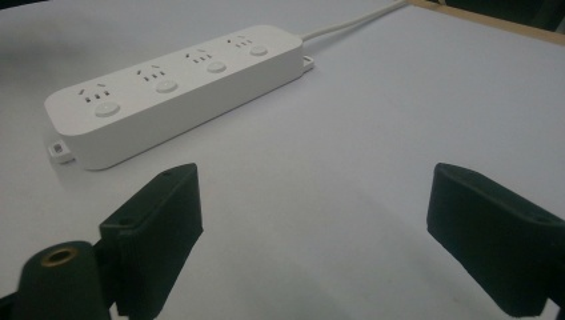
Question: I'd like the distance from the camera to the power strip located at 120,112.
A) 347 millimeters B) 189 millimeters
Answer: B) 189 millimeters

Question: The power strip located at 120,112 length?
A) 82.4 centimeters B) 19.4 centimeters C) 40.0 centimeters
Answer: B) 19.4 centimeters

